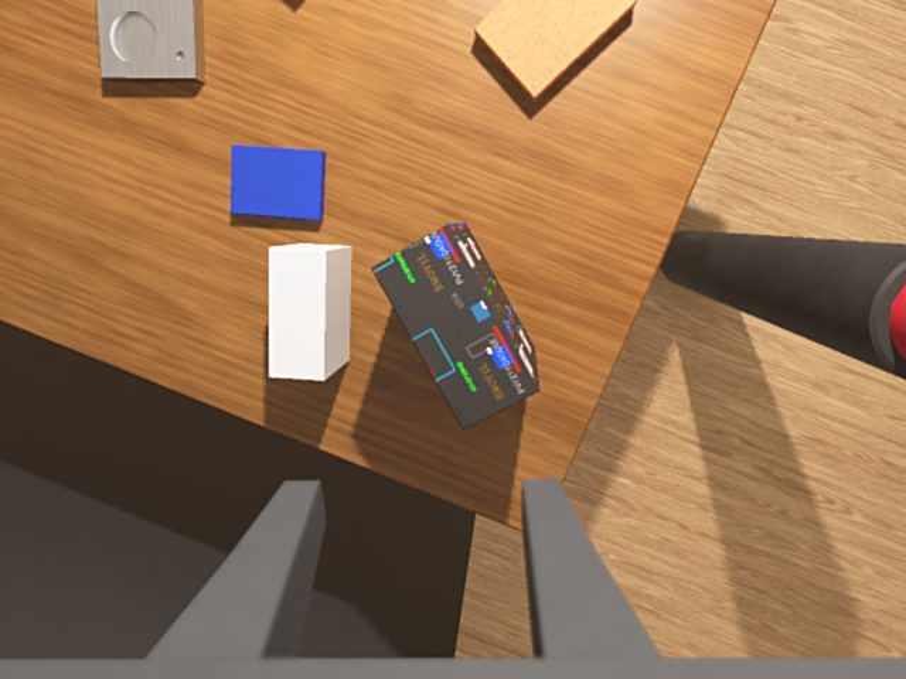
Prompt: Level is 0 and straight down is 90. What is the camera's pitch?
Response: 79 degrees

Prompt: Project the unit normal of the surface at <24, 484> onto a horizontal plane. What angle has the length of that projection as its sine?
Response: 90 degrees

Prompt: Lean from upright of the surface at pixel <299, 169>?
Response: 90 degrees

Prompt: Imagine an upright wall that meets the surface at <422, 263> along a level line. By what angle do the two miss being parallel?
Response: 90 degrees

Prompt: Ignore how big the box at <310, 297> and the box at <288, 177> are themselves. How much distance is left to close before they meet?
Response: 0.017 meters

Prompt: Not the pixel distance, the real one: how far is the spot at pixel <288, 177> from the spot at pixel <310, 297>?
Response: 0.099 meters

